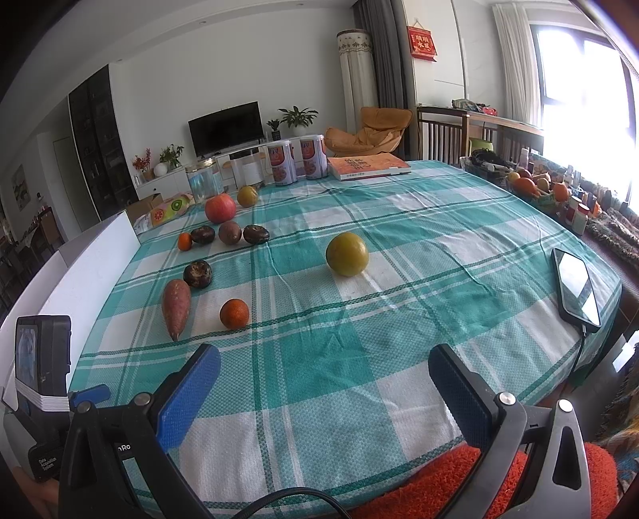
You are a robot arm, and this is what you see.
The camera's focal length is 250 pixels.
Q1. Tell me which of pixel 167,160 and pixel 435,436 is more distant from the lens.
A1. pixel 167,160

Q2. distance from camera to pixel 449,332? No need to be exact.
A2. 21 centimetres

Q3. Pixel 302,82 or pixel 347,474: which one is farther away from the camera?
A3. pixel 302,82

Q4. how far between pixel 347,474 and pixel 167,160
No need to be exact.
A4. 329 centimetres

